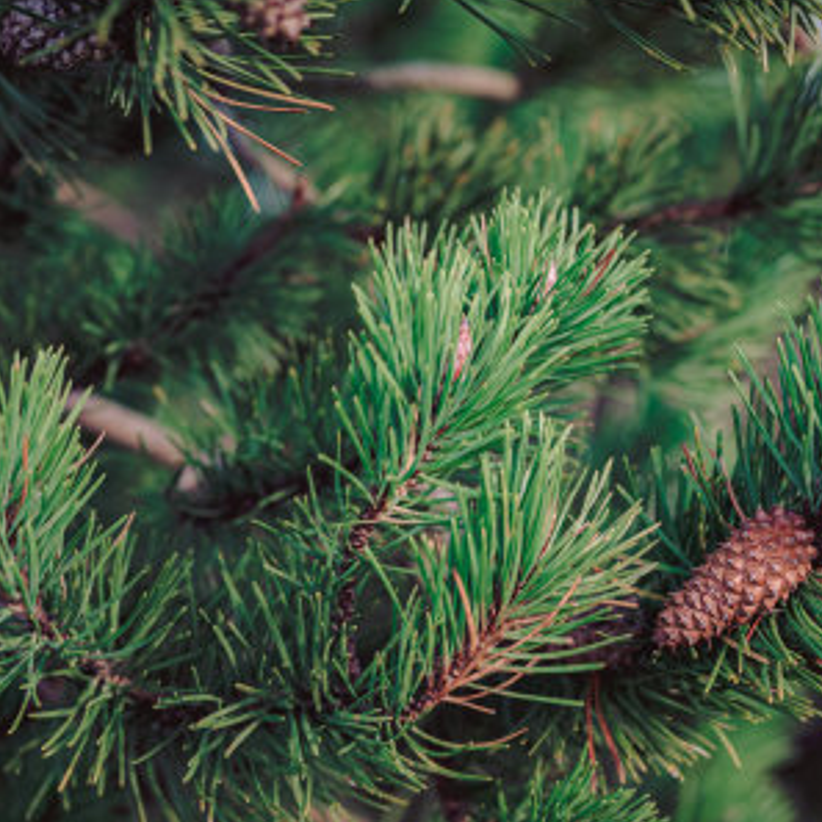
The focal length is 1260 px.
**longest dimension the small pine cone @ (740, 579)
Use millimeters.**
50mm

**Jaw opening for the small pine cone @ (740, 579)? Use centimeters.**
2.0cm

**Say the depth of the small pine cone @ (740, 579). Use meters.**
0.324m

